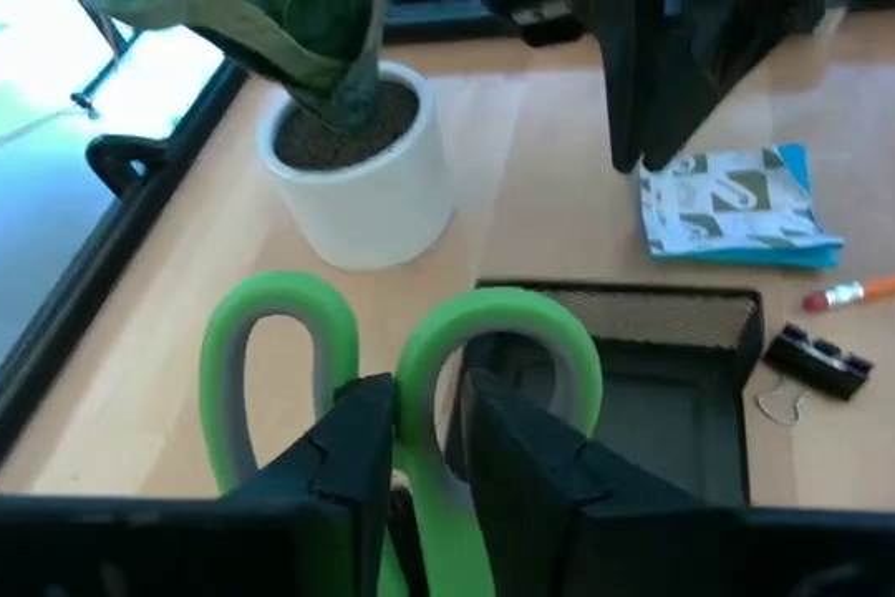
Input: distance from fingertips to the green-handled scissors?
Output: about 2.1 centimeters
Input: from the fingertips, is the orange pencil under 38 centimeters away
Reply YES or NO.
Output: YES
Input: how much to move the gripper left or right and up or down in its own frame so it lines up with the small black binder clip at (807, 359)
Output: right: 16.7 centimeters; down: 4.1 centimeters
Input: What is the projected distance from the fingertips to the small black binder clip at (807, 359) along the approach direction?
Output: about 10.3 centimeters
